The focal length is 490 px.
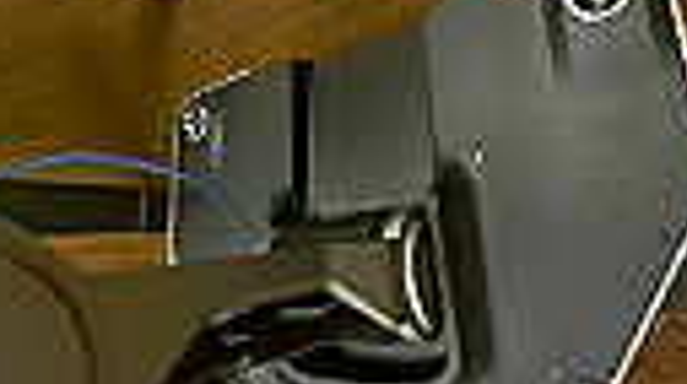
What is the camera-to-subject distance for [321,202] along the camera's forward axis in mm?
625

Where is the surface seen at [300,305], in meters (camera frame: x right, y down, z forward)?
(-0.034, 0.090, 0.390)

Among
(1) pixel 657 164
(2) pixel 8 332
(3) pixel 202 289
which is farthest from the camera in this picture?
(1) pixel 657 164

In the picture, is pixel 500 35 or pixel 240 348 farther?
pixel 500 35

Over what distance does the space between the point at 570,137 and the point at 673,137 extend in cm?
7.8

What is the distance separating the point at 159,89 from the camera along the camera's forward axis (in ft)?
3.529

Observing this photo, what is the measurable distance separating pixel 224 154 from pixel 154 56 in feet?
1.749

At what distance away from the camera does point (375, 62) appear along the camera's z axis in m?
0.629

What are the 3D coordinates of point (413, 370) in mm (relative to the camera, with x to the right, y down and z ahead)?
(70, 178, 495)

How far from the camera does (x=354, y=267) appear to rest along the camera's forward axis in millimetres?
383

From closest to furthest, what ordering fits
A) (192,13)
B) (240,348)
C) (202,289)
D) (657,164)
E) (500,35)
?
(202,289) < (240,348) < (657,164) < (500,35) < (192,13)

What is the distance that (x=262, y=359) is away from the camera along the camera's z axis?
320 millimetres

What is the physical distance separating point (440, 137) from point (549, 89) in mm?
112

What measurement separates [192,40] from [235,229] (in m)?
0.570

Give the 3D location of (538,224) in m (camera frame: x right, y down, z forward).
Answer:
(0.178, 0.029, 0.452)

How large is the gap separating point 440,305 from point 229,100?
42.4cm

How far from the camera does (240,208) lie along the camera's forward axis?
655 millimetres

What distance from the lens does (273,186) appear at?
630 mm

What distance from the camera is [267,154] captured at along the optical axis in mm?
645

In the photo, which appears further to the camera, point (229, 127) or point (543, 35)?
point (229, 127)

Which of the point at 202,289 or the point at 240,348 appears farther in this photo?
the point at 240,348

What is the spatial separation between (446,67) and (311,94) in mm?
214

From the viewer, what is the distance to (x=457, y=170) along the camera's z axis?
49.5 centimetres
